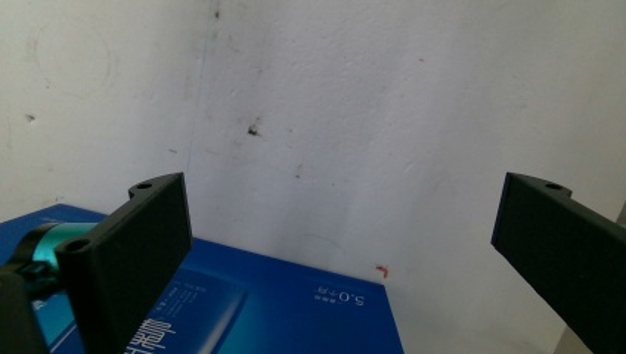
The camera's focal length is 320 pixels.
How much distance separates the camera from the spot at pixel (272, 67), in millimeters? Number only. 206
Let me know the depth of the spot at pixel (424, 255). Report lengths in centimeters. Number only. 22.9
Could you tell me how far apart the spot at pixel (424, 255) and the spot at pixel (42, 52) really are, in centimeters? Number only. 29.4
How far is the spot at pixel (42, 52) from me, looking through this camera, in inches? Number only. 8.2
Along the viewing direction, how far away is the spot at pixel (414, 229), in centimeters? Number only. 22.5
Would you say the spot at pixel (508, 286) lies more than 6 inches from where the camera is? Yes
